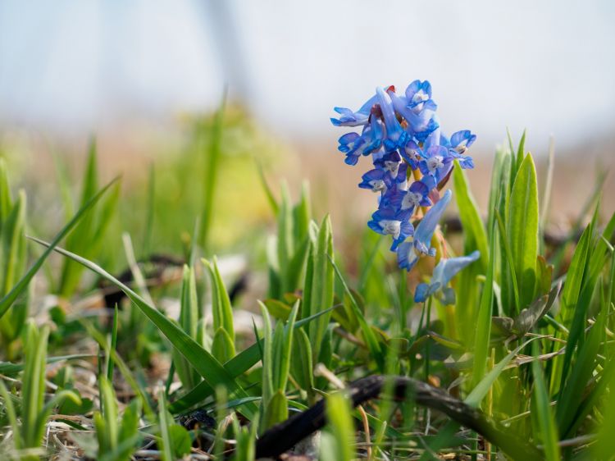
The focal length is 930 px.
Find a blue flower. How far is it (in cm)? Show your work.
Position in the image: (422, 235)
Edge pixels: (402, 268), (450, 191)
Apparent size = √((450 - 402)² + (268 - 191)²) = 91 px
Actual size ≈ 2.2 cm
Depth = focal length · actual size / apparent size = 930 · 2.2 / 91 = 22.5 cm
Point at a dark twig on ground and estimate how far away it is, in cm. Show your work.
Position in the image: (401, 392)
Edge pixels: (266, 431), (541, 454)
Apparent size = √((541 - 266)² + (454 - 431)²) = 276 px
Actual size ≈ 5.7 cm
Depth = focal length · actual size / apparent size = 930 · 5.7 / 276 = 19.2 cm
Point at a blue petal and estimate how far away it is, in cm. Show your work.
Position in the image: (430, 223)
Edge pixels: (416, 248), (449, 189)
Apparent size = √((449 - 416)² + (248 - 189)²) = 68 px
Actual size ≈ 1.6 cm
Depth = focal length · actual size / apparent size = 930 · 1.6 / 68 = 21.9 cm
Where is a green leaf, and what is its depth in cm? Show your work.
Position in the image: (173, 335)
Edge pixels: (32, 239), (255, 406)
Apparent size = √((255 - 32)² + (406 - 239)²) = 279 px
Actual size ≈ 6.6 cm
Depth = focal length · actual size / apparent size = 930 · 6.6 / 279 = 22.0 cm
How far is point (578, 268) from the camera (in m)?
0.228
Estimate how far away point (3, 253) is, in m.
0.290
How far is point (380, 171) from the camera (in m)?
0.224
